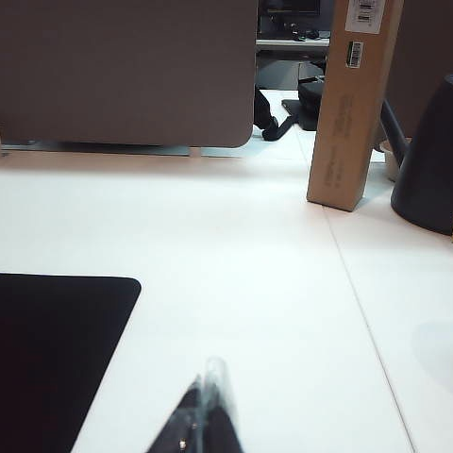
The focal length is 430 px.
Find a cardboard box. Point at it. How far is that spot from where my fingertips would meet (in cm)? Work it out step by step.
Where the fingertips would meet: pixel (204, 392), depth ≈ 9.6 cm
Cardboard box: pixel (365, 24), depth ≈ 49.1 cm
Ahead = object depth - fingertip depth = 49.1 - 9.6 = 39.5 cm
Right of the fingertips ≈ 14.7 cm
Down from the fingertips ≈ -26.6 cm
Straight-line distance = √(ahead² + right² + down²) = √(39.5² + 14.7² + (-26.6)²) = 49.8 cm
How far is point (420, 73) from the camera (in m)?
0.71
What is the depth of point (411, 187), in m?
0.56
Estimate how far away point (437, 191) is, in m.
0.53
